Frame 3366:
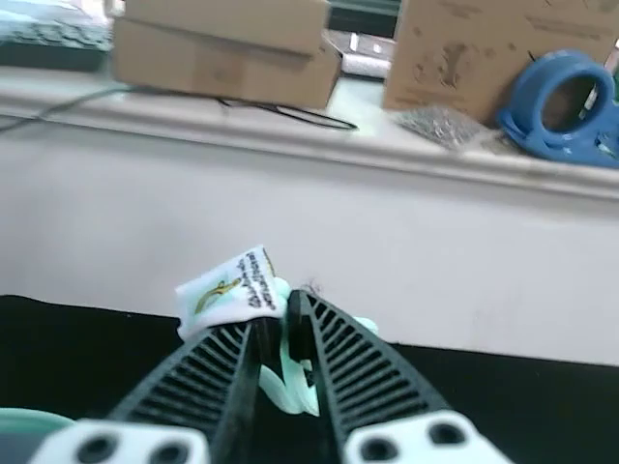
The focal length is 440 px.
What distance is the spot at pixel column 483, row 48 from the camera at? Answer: About 0.347 m
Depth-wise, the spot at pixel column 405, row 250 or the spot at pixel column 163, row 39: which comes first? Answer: The spot at pixel column 163, row 39
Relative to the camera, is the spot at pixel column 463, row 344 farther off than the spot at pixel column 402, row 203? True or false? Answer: True
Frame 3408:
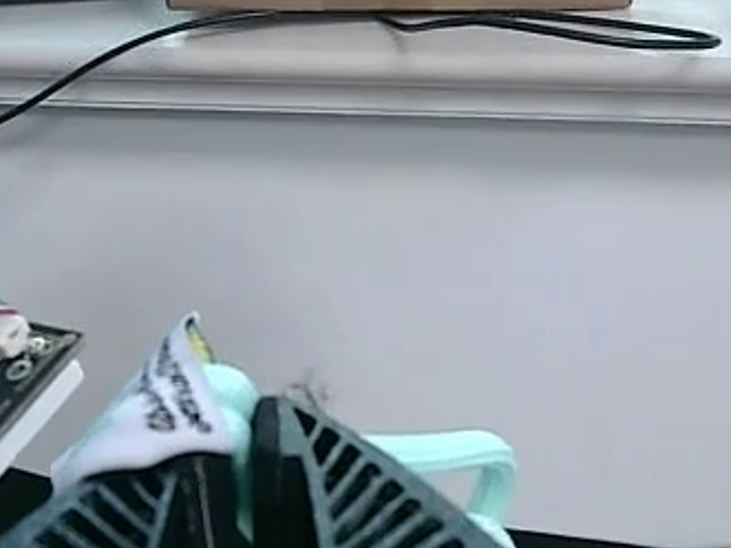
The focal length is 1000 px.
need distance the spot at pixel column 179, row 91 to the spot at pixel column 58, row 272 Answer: About 0.113 m
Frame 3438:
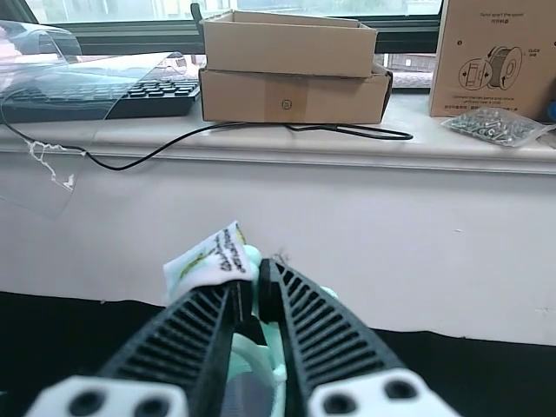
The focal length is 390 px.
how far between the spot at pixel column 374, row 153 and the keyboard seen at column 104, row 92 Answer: About 0.270 m
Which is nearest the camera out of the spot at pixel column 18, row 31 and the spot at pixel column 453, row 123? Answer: The spot at pixel column 453, row 123
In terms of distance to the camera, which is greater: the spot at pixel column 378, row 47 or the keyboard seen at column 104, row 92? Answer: The spot at pixel column 378, row 47
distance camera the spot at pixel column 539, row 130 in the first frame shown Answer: About 0.341 m
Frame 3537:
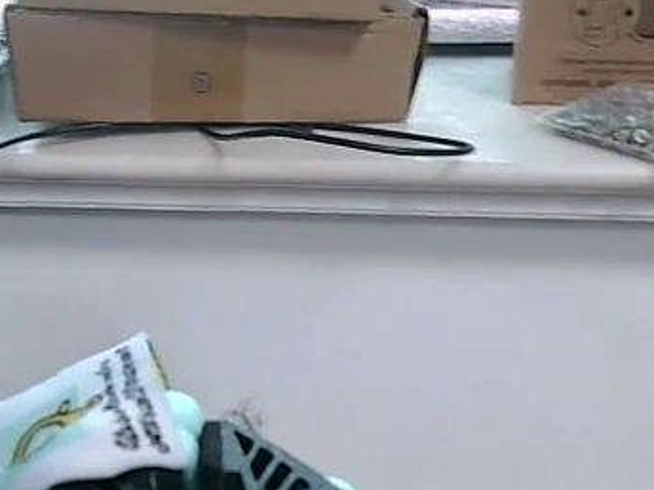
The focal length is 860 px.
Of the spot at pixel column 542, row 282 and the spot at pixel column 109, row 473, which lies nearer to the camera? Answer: The spot at pixel column 109, row 473
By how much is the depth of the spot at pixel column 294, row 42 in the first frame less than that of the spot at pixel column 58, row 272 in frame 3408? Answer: 0.103 m
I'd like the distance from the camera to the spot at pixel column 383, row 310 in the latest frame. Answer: About 0.387 m
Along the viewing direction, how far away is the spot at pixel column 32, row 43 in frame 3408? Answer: About 0.346 m
